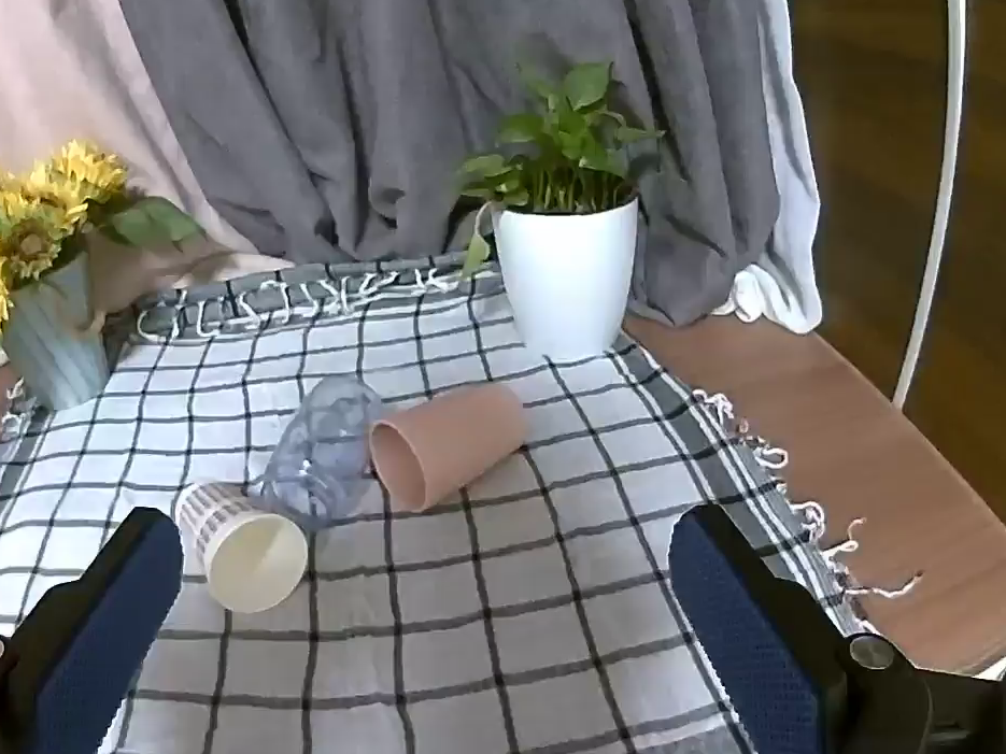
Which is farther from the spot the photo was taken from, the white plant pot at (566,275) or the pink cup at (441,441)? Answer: The white plant pot is further away.
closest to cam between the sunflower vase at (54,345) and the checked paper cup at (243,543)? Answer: The checked paper cup, I think.
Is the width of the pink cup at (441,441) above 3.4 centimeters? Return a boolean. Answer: True
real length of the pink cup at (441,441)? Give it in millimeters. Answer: 123 millimeters.
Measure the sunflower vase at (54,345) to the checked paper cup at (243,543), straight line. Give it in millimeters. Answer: Straight line: 386 millimeters.
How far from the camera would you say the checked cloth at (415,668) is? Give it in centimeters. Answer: Approximately 36.8 centimeters.
